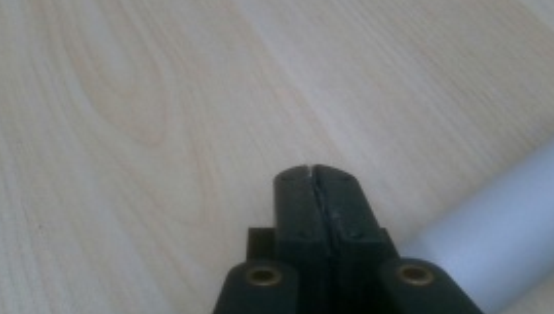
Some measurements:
What depth does the camera see the point at 247,21 at (inches)? A rough figure will do. Number only. -> 6
How much distance separates the camera from the point at 138,103 (inches)? A rough figure will do. Number only. -> 6
distance from camera to the point at 355,232 (inches)? A rough figure will do. Number only. -> 3
